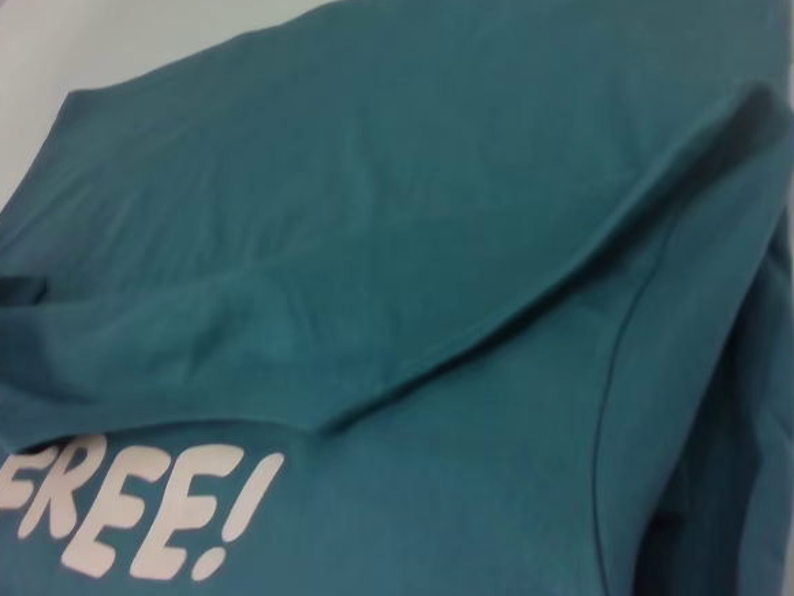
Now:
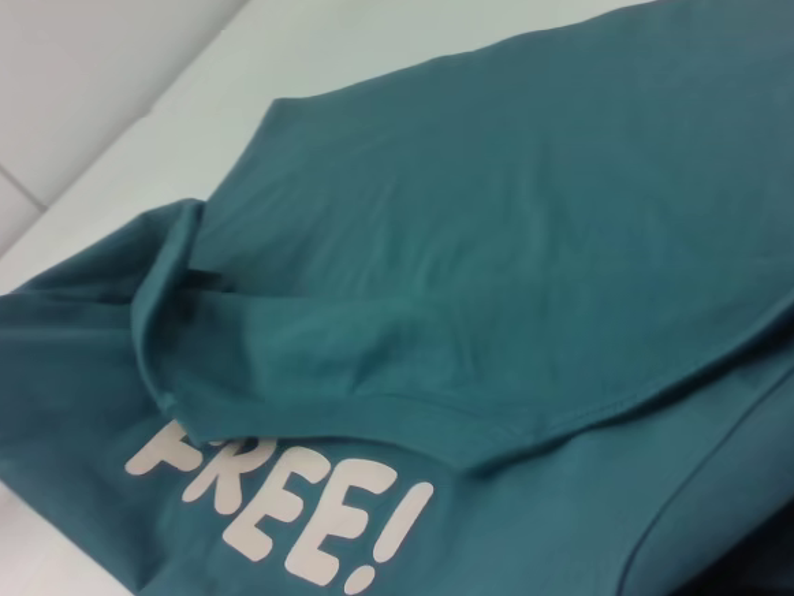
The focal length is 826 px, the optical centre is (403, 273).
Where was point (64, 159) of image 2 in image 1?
out of view
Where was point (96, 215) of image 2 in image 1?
out of view
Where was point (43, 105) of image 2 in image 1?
out of view
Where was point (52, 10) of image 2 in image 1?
out of view
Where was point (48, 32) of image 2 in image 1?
out of view
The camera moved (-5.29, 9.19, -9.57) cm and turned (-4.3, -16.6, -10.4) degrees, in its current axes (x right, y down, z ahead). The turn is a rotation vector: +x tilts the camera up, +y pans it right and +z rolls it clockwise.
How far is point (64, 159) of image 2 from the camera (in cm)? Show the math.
Same point in image 1: out of view, so can't triangulate
Depth by eye ≈ 96.4 cm
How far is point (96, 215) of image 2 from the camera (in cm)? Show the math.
Same point in image 1: out of view, so can't triangulate
Depth by eye ≈ 82.1 cm
